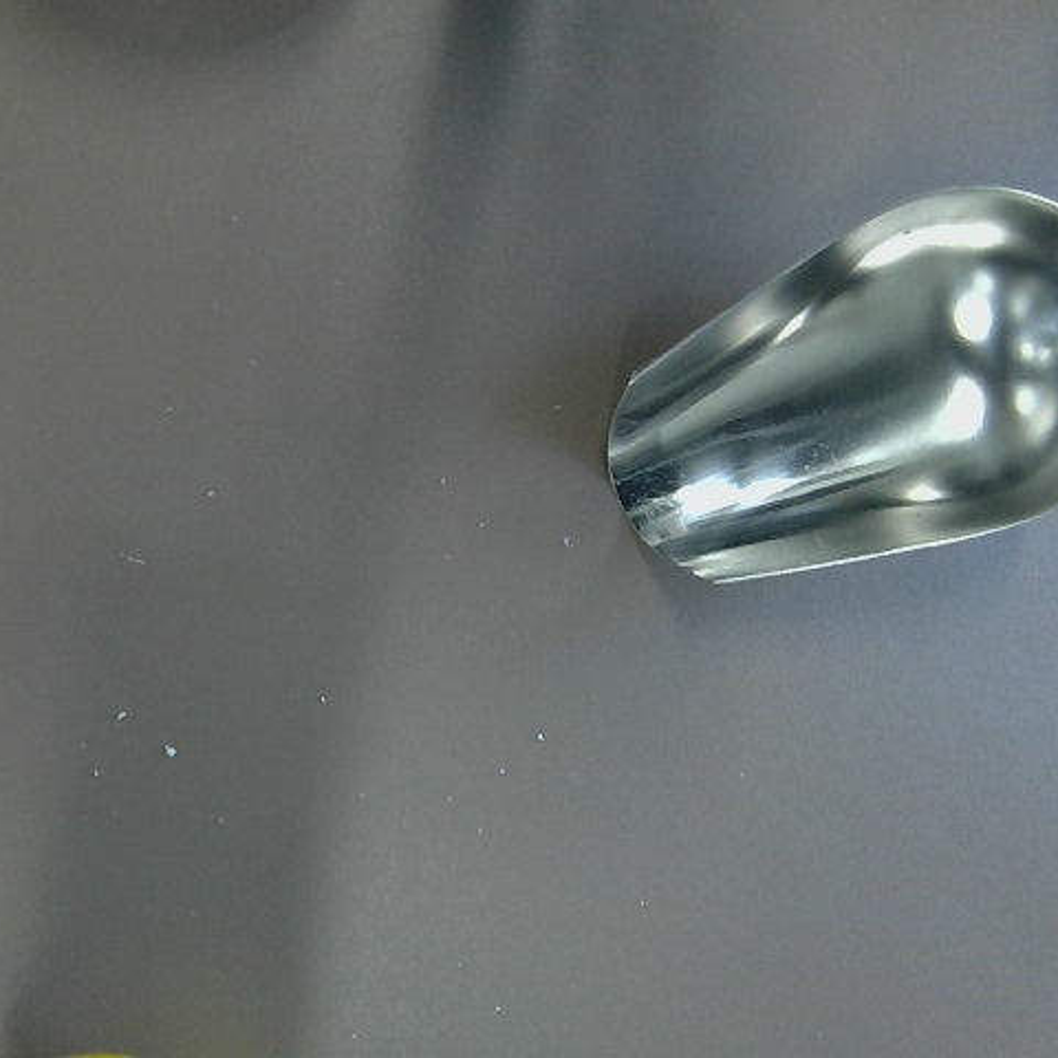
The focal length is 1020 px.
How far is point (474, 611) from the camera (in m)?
0.326
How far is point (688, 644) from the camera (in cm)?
32.5
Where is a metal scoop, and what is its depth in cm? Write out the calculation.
Location: (871, 397)
Opposite edges: (837, 241), (896, 552)
Size in the image = √((896 - 837)² + (552 - 241)²) = 317 px
Actual size ≈ 9.5 cm
Depth = focal length × actual size / size in the image = 1020 × 9.5 / 317 = 30.6 cm
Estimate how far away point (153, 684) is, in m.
0.327
